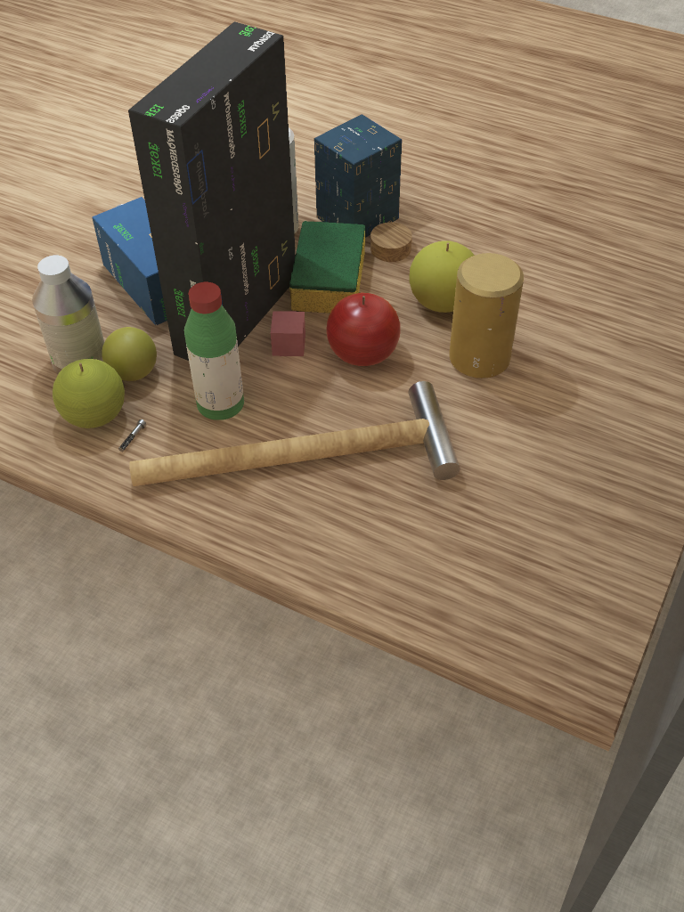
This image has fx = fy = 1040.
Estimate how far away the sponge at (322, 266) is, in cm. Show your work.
True size ≈ 7.6 cm
Edge pixels: (294, 264), (361, 270)
Apparent size = √((361 − 294)² + (270 − 264)²) = 67 px
Depth = focal length × true size ÷ apparent size = 1040 × 7.6 ÷ 67 = 118.0 cm
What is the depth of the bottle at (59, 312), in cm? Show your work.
True size ≈ 5.7 cm
Edge pixels: (38, 319), (93, 303)
Apparent size = √((93 − 38)² + (319 − 303)²) = 57 px
Depth = focal length × true size ÷ apparent size = 1040 × 5.7 ÷ 57 = 104.0 cm
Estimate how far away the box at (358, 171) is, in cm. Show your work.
True size ≈ 12.4 cm
Edge pixels: (358, 116), (358, 223)
Apparent size = 223 − 116 = 107 px
Depth = focal length × true size ÷ apparent size = 1040 × 12.4 ÷ 107 = 120.5 cm
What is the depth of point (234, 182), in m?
1.005
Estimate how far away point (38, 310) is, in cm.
104.9
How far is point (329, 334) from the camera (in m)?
1.096
